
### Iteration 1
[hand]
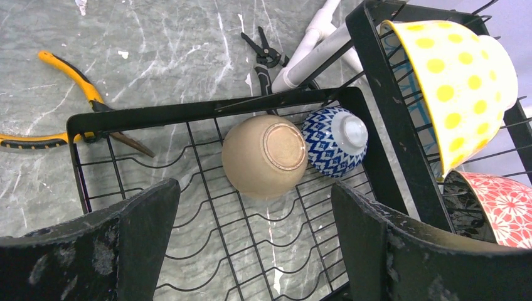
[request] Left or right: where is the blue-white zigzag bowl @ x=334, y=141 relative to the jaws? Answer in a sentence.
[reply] Horizontally, the blue-white zigzag bowl @ x=334, y=141 is offset from the gripper to the right.
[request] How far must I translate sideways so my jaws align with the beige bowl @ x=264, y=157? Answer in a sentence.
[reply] For the fingers to line up with the beige bowl @ x=264, y=157, the hand should shift 0.4 centimetres to the right.
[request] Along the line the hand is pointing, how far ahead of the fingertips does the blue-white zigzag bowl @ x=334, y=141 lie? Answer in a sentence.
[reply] The fingertips would draw even with the blue-white zigzag bowl @ x=334, y=141 after a forward move of 17.7 centimetres.

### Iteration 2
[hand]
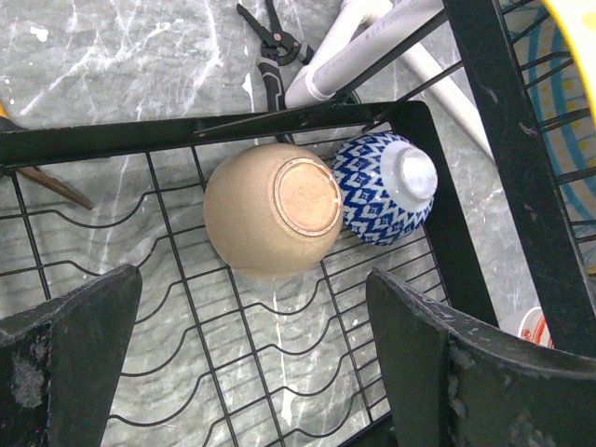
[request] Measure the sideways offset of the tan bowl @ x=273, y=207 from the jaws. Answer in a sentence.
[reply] Laterally, the tan bowl @ x=273, y=207 lies away from the gripper tips by 0.9 centimetres to the right.
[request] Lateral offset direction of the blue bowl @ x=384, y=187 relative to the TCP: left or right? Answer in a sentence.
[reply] In the photo, the blue bowl @ x=384, y=187 is found to the right of the gripper.
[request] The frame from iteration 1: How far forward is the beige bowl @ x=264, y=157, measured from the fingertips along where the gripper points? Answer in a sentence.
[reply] Along the tool axis, the beige bowl @ x=264, y=157 sits beyond the tool tip by 10.8 centimetres.
